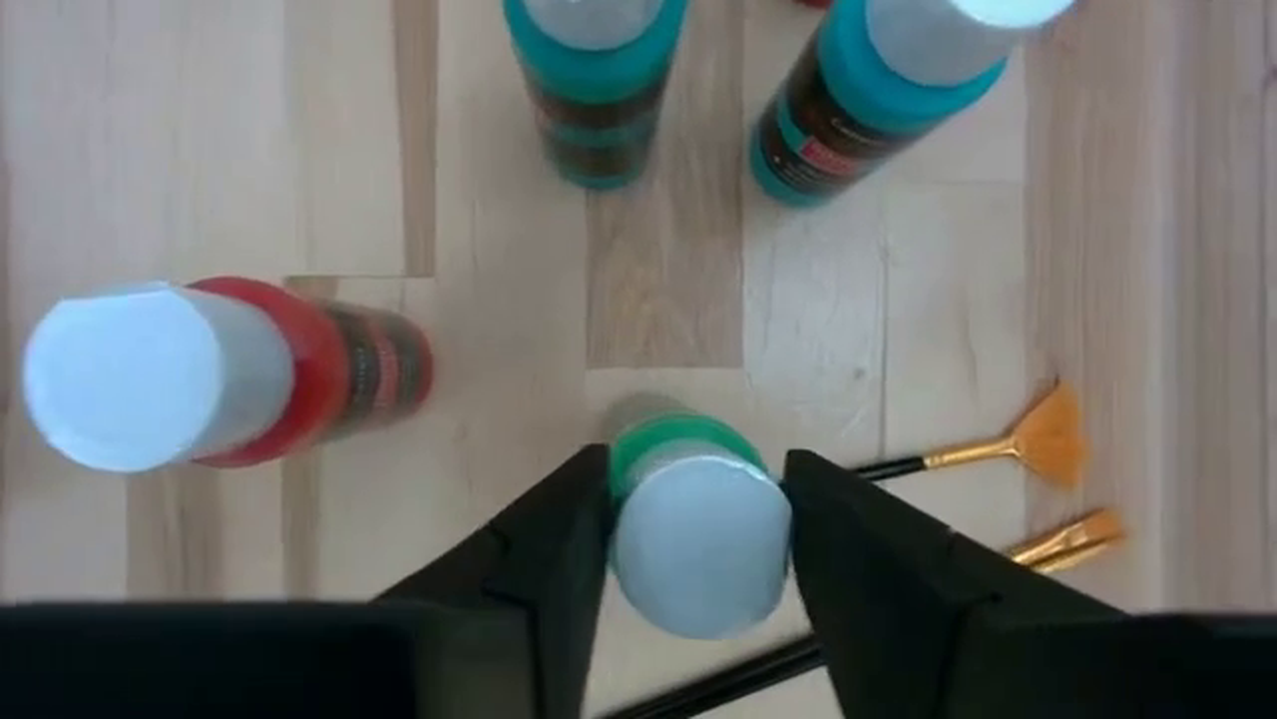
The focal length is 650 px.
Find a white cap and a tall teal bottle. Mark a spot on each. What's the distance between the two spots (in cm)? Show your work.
White cap: pixel (156, 366), depth ≈ 9.0 cm
Tall teal bottle: pixel (595, 46), depth ≈ 11.2 cm
Gap in the image plane ≈ 8.1 cm
Depth gap = 11.2 − 9.0 = 2.2 cm
Distance = √(gap in the image plane² + depth gap²) = √(8.1² + 2.2²) = 8.4 cm
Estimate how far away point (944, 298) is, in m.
0.197
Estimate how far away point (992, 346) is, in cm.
19.8
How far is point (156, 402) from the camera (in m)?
0.090
